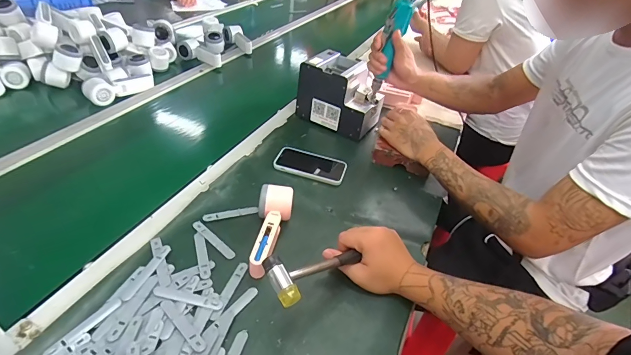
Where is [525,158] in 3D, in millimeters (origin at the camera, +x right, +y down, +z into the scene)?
(450, -40, 769)

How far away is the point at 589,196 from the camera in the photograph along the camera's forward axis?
1.669 feet

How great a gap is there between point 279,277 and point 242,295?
11.3 centimetres

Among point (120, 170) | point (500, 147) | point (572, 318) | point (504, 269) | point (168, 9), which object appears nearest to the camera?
point (572, 318)

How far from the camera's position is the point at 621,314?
2.370ft

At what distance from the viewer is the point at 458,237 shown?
0.903 m

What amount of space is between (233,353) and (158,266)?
173mm

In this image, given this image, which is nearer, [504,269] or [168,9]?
[504,269]

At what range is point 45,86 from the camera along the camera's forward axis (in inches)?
36.82

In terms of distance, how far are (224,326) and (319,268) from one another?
0.479ft

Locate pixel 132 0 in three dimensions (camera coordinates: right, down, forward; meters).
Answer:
(-0.815, -0.788, 1.596)

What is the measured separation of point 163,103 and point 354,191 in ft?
2.489

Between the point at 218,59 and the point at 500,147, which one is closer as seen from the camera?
the point at 218,59

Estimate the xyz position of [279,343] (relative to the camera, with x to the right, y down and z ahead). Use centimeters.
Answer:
(-4.6, 21.5, 46.4)

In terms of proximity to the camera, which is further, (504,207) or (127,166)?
(127,166)

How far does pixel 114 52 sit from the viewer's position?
38.36 inches

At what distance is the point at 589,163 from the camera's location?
1.715 feet

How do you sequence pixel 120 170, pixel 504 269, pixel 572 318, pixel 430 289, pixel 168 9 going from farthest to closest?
pixel 168 9 > pixel 120 170 > pixel 504 269 > pixel 430 289 > pixel 572 318

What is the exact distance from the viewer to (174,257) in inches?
21.24

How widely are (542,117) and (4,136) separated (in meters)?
1.282

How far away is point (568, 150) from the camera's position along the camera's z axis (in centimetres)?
61.0

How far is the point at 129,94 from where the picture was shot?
0.922 metres

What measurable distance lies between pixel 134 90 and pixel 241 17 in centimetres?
116.0
